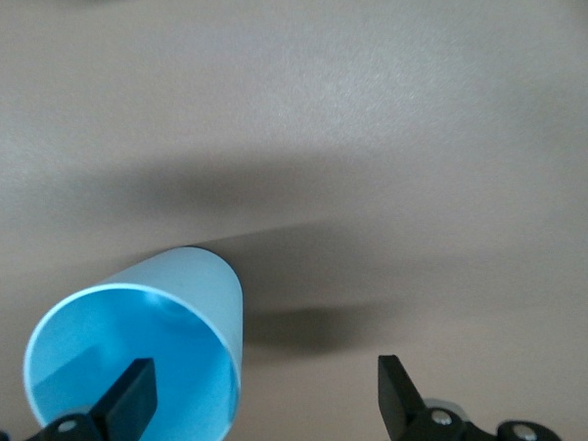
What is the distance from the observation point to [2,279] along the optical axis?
0.680ft

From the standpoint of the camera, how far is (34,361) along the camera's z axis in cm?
13.4

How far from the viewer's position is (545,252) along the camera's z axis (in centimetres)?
20.6

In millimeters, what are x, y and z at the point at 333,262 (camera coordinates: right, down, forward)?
(21, 23, 206)

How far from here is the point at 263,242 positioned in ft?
0.669

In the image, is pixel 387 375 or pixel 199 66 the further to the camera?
pixel 199 66

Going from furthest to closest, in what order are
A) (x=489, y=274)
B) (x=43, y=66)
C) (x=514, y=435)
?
(x=489, y=274) > (x=43, y=66) > (x=514, y=435)

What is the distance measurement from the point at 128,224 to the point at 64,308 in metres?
0.070

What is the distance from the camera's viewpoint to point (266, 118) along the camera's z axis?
190mm

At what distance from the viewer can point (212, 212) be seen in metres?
0.200

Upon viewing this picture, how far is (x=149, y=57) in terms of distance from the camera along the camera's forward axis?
18.3 cm

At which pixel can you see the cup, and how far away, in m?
(212,281), 0.166 m

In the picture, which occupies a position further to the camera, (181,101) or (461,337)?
(461,337)

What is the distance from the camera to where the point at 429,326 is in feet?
0.705

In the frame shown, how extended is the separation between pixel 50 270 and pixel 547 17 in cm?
28.5

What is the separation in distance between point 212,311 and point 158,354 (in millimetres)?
75

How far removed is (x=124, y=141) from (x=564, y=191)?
23.0cm

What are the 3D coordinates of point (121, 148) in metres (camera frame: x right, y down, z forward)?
(-0.088, -0.037, 0.193)
